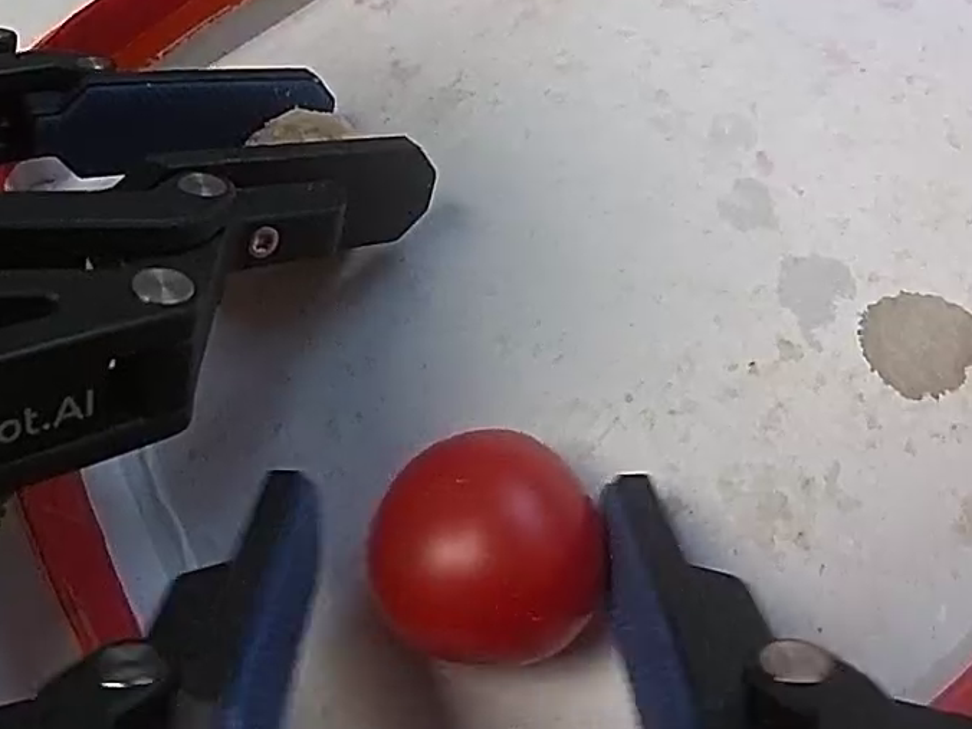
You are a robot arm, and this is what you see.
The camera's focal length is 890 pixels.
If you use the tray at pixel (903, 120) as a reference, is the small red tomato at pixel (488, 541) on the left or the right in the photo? left
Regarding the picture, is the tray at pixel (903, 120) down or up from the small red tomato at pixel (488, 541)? up
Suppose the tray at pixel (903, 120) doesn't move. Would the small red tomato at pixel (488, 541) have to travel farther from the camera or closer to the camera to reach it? farther
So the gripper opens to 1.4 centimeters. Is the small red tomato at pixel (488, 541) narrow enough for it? no
